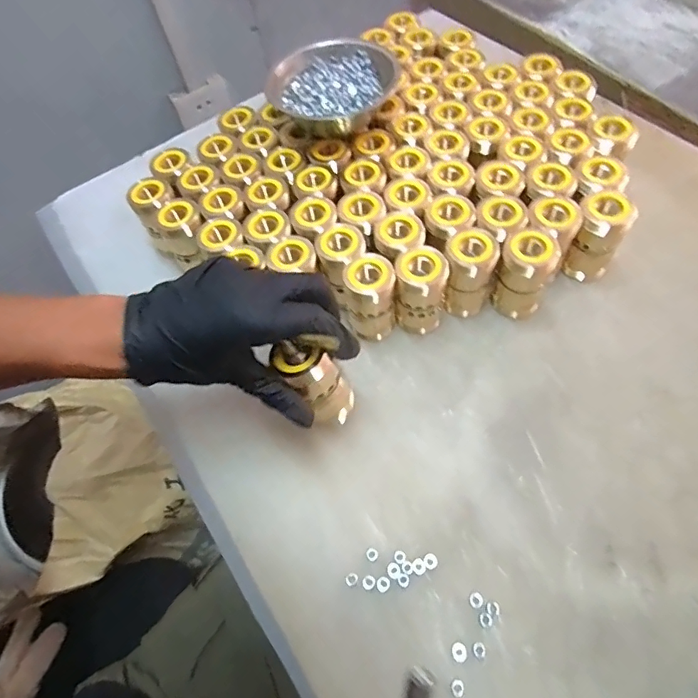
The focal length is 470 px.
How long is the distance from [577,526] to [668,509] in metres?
0.067

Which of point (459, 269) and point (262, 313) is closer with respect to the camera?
point (262, 313)

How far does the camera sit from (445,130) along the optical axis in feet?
1.481

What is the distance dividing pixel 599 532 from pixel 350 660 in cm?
18.8

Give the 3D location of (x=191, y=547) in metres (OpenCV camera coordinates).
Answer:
(-0.226, 0.285, 0.679)

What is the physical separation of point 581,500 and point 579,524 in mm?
16

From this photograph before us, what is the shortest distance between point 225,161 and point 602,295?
1.239 feet

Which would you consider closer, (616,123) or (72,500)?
(616,123)

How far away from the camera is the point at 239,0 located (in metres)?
0.724

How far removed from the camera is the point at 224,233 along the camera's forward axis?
41.6cm

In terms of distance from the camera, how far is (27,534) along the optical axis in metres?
0.865

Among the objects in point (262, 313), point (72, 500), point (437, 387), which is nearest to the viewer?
point (262, 313)

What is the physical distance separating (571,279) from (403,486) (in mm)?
255

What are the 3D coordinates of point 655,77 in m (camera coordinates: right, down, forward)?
(0.384, -0.341, 0.594)

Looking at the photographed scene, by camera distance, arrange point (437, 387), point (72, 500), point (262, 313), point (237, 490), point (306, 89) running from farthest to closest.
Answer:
point (72, 500) → point (306, 89) → point (437, 387) → point (237, 490) → point (262, 313)

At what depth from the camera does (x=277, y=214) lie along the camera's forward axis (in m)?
0.417

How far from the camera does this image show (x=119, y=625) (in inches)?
23.51

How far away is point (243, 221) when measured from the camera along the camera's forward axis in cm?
42.4

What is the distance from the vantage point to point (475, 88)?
48.6cm

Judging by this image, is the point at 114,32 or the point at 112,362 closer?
the point at 112,362

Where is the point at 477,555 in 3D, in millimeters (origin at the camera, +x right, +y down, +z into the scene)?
(88, 142, 325)

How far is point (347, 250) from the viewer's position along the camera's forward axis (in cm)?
38.9

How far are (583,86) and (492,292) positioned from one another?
0.782 feet
